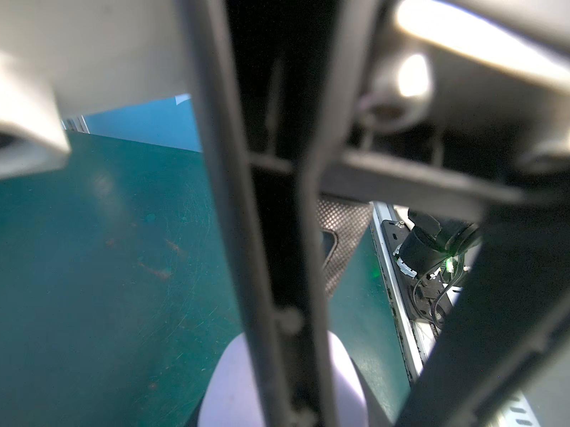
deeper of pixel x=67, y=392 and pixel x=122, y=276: Pixel x=122, y=276
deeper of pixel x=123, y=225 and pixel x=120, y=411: Pixel x=123, y=225
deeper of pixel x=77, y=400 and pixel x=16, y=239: Pixel x=16, y=239
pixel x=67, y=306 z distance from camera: 275 mm
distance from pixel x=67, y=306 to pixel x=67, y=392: 98 mm
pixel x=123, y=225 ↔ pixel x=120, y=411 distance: 257 mm
